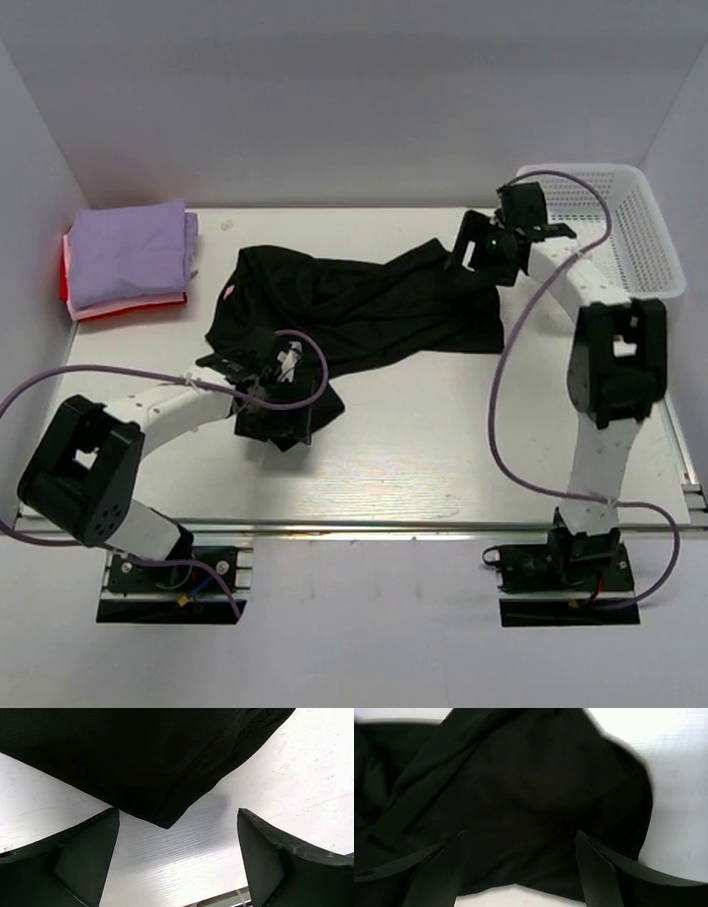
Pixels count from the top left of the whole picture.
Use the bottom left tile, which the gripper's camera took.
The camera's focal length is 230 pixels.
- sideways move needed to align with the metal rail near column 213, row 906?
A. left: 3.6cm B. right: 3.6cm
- B
